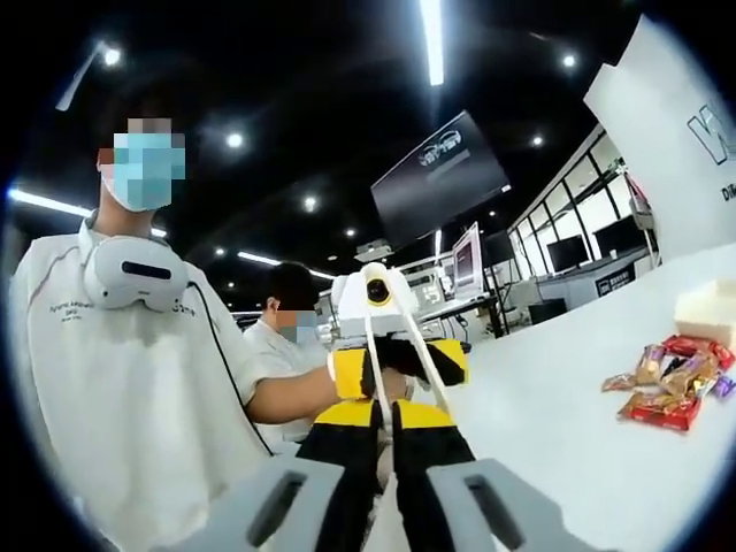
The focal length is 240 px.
Comparing how far the spot at pixel (346, 360) and the spot at pixel (459, 176) are from the camera, the nearer is the spot at pixel (346, 360).
Of the spot at pixel (449, 151) and the spot at pixel (473, 107), the lower depth value goes to the spot at pixel (449, 151).
The spot at pixel (265, 144) sits 183.2cm from the camera.
In camera coordinates, the spot at pixel (407, 113) has a depth of 192.2cm.
Seen from the camera, the spot at pixel (536, 462) lies at a depth of 12.6cm.
